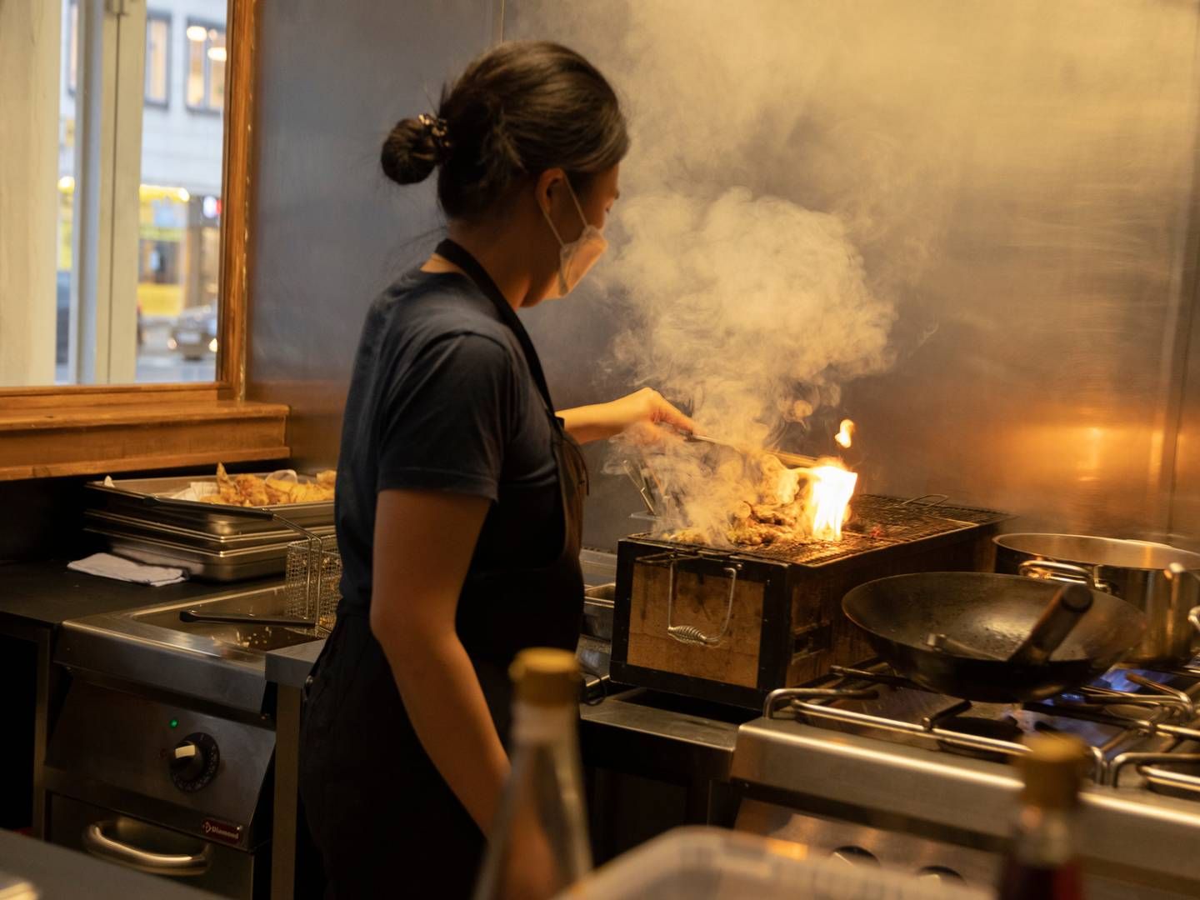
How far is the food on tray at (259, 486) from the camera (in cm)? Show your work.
Edge pixels: (204, 491), (333, 498)
Real size ≈ 29.6 cm
Size in the image = √((333 - 204)² + (498 - 491)²) = 129 px
Focal length ≈ 1260 px
Depth = focal length × real size / size in the image = 1260 × 29.6 / 129 = 289.1 cm
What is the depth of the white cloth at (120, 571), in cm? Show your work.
Edge pixels: (77, 560), (184, 580)
Real size ≈ 23.9 cm
Size in the image = √((184 - 77)² + (580 - 560)²) = 109 px
Depth = focal length × real size / size in the image = 1260 × 23.9 / 109 = 276.3 cm
